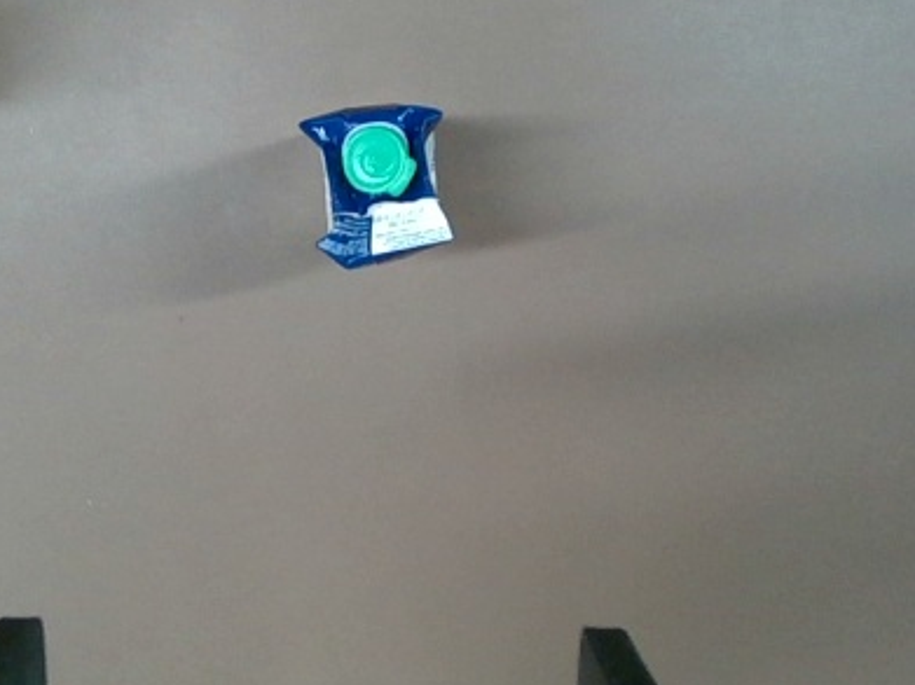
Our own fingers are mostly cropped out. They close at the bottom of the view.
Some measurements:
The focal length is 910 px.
In the hand cam, gripper up or down to aim squarely at the green cap?
=> up
How far to the side of the end effector does the green cap lie? Answer in cm. Just the number. Count left as positive.
=> -1.5
If the gripper moves 17 centimeters in the direction it points, is it still short of the green cap, or not? Answer yes or no.
=> yes
